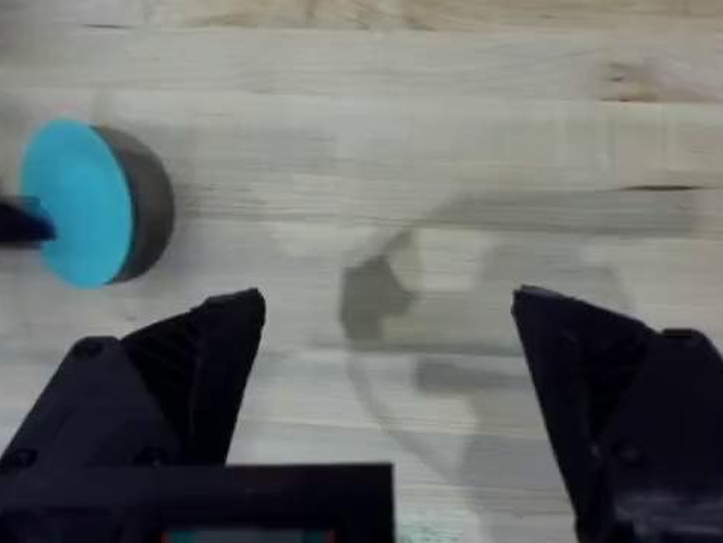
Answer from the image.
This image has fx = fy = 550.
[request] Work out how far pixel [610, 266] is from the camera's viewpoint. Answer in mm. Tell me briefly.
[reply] Approximately 371 millimeters.
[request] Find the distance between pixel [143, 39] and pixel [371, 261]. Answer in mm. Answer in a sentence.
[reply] I'd say 228 millimeters.
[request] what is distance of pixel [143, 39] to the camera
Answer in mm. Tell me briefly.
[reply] Somewhere near 399 millimeters.
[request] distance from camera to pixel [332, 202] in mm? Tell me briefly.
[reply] About 391 millimeters.
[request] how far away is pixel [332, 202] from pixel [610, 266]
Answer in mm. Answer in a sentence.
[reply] My estimate is 198 millimeters.
